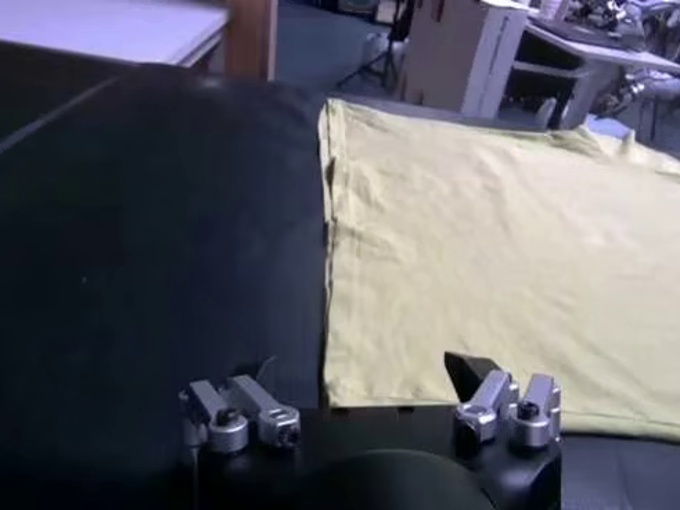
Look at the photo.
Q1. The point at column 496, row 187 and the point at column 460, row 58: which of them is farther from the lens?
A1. The point at column 460, row 58

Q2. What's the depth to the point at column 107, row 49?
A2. Around 68.2 centimeters

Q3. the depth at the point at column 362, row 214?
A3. Around 39.3 centimeters

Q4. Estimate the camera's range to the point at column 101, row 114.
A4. Around 48.3 centimeters

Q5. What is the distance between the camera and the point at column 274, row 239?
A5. Around 35.0 centimeters

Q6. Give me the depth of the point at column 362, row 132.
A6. Around 53.9 centimeters

